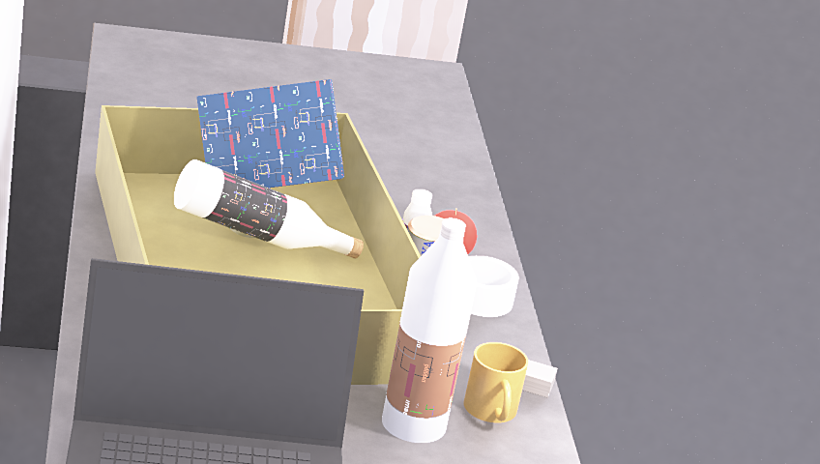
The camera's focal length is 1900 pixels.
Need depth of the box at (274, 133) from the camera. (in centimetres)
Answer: Maybe 289 centimeters.
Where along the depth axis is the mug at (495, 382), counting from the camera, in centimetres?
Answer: It's roughly 256 centimeters from the lens.
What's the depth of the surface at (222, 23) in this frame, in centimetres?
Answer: I'd say 597 centimeters.
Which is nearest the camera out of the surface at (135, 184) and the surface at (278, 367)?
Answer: Pretty sure it's the surface at (278, 367).
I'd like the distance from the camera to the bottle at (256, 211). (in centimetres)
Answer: Close to 279 centimeters.
